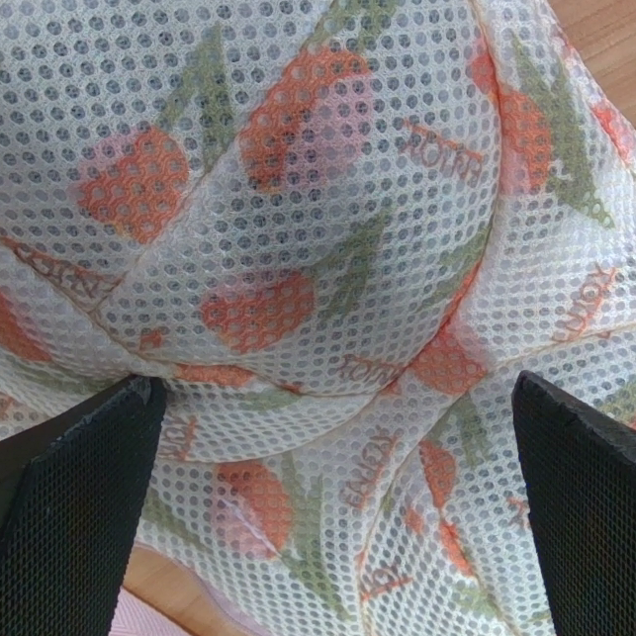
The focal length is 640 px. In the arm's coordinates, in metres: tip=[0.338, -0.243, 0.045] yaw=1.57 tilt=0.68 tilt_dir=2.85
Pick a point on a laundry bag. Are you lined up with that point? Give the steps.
Laundry bag: pixel (291, 210)
Spot straight below the gripper: (335, 386)
Error right in the image ≈ -0.013 m
Error up in the image ≈ 0.042 m
Image right, in the arm's axes = (cos(yaw), sin(yaw)) = (cos(1.57), sin(1.57)) = (0.001, 1.000)
Image up, in the arm's axes = (-sin(yaw), cos(yaw)) = (-1.000, 0.001)
Move = error right · image right + error up · image up = -0.013 · (0.001, 1.000) + 0.042 · (-1.000, 0.001) = (-0.042, -0.013) m
Target = tip + move = (0.338, -0.243) + (-0.042, -0.013) = (0.296, -0.256) m
Distance to move = √((-0.042)² + (-0.013)²) = 0.044 m
Lined up (within 0.02 m)? 0.044 ≥ 0.02, so no
